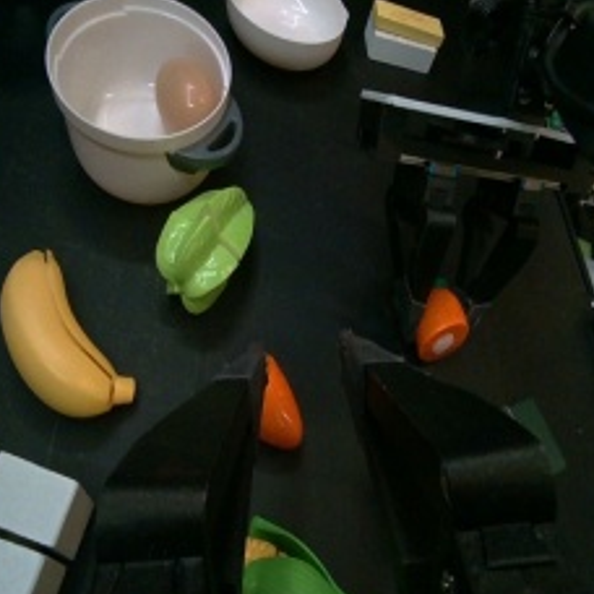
Question: Tell me which of pixel x=571, y=345 and pixel x=316, y=69 sits nearer to the lens.
Answer: Of pixel x=571, y=345 and pixel x=316, y=69, the camera is closer to pixel x=571, y=345.

Question: Need depth of pixel x=569, y=272 from the camera. Roughly is fine.
Answer: The estimated depth of pixel x=569, y=272 from the camera is 0.36 m.

Question: Can you measure pixel x=446, y=22 to pixel x=569, y=272? Roughly is fine.
Answer: The segment joining pixel x=446, y=22 and pixel x=569, y=272 has a length of 0.27 m.

